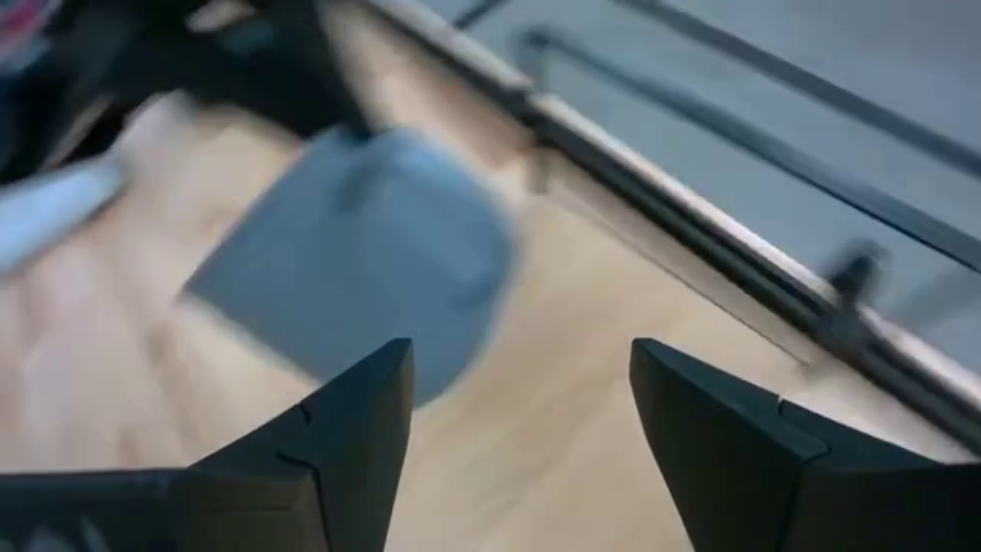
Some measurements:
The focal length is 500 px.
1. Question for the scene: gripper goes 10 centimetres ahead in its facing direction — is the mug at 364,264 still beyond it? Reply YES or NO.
NO
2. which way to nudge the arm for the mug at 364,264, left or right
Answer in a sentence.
It's left for the mug at 364,264.
